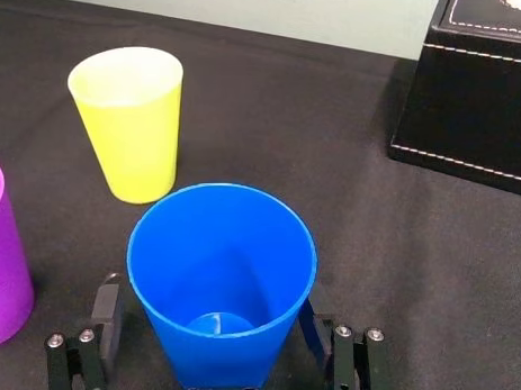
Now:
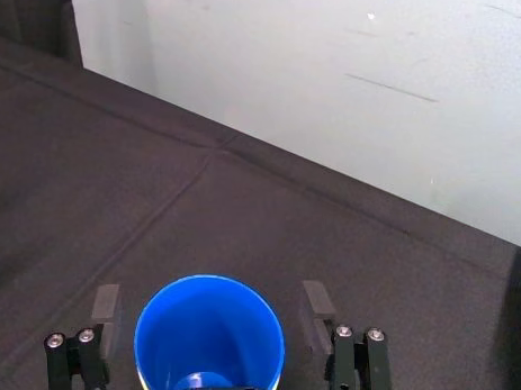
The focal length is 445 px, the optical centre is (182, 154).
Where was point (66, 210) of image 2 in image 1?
[12, 80]
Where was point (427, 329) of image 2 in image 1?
[324, 112]
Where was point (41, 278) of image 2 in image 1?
out of view
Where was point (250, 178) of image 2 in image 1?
[175, 42]
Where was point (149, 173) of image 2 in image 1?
[85, 50]
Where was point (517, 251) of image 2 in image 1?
[398, 60]
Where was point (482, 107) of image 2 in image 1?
out of view
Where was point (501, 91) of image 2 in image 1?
out of view
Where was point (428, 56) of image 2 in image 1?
out of view
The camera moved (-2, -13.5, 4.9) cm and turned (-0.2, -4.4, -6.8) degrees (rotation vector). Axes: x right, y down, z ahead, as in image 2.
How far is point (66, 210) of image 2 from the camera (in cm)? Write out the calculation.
In image 1: (12, 80)
Lens distortion: small
With the camera's turn undone = (12, 80) rotated by (0.2, 4.4, 6.8) degrees = (60, 63)
Parallax in y = 63 − 210 = -147 px
Pixels from centre = 63 − 154 = -91 px
Depth = (focal length × move down − pixels from centre × move ahead) / parallax = (445 × (-13.5) − (-91) × 4.9) / (-147) = (-6007.5 − (-445.9)) / (-147) = -5561.6 / (-147) = 37.8 cm
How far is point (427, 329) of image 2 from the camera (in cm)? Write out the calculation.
In image 1: (324, 112)
Lens distortion: small
With the camera's turn undone = (324, 112) rotated by (0.2, 4.4, 6.8) degrees = (367, 129)
Parallax in y = 129 − 329 = -200 px
Pixels from centre = 129 − 154 = -25 px
Depth = (focal length × move down − pixels from centre × move ahead) / parallax = (445 × (-13.5) − (-25) × 4.9) / (-200) = (-6007.5 − (-122.5)) / (-200) = -5885 / (-200) = 29.4 cm
